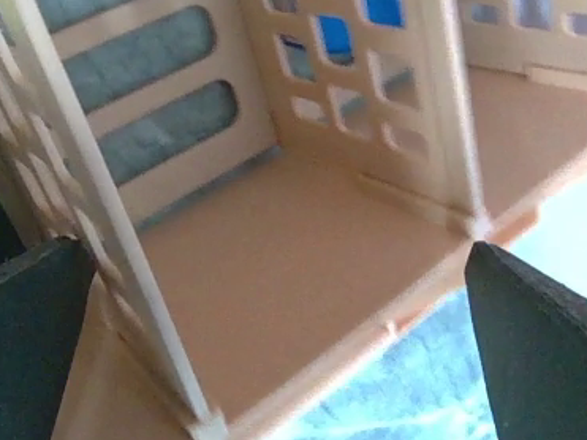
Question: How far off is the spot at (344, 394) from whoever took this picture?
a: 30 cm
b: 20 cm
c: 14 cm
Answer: a

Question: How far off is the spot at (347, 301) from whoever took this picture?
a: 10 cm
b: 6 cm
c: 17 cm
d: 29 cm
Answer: c

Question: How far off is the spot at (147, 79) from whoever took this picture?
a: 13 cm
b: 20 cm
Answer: b

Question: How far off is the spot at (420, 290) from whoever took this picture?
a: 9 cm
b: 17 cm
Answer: b

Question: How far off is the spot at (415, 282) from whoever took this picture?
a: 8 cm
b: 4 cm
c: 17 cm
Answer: c

